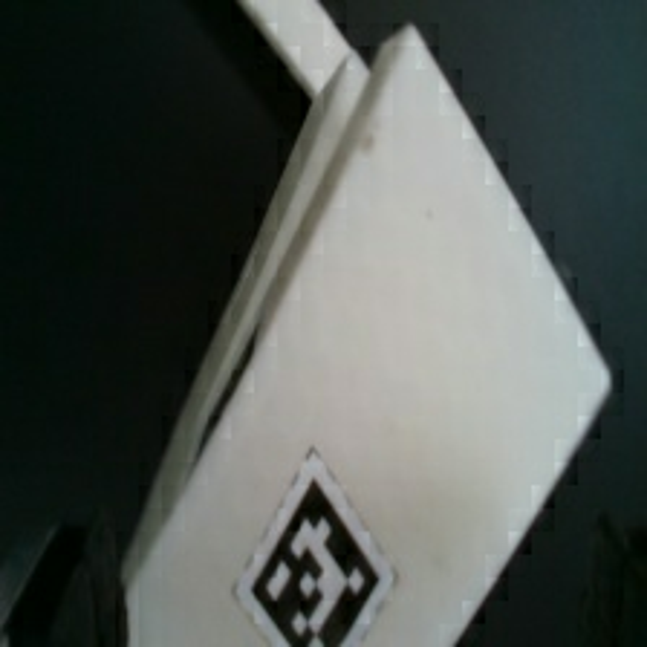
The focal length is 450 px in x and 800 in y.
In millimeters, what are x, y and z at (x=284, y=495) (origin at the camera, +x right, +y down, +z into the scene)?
(-10, 22, 100)

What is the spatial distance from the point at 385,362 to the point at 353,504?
1.9 cm

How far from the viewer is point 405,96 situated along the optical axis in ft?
0.314

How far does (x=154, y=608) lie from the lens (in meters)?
0.100

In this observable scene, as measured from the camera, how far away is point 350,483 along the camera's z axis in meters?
0.101

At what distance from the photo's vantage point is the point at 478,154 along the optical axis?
9.7 cm

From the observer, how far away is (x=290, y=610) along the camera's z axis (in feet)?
0.334

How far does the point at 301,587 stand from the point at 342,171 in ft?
0.171

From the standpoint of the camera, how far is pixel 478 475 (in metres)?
0.103

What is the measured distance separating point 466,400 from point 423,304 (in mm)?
16

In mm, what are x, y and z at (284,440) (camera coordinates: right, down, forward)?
(-9, 15, 99)

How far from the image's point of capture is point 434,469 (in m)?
0.102

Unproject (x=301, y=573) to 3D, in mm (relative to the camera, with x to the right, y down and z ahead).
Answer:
(-6, 32, 101)

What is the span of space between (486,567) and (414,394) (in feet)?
0.094

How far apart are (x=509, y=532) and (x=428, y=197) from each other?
1.85 inches

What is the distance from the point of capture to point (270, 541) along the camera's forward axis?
100 mm

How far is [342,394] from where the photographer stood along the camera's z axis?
0.325 ft
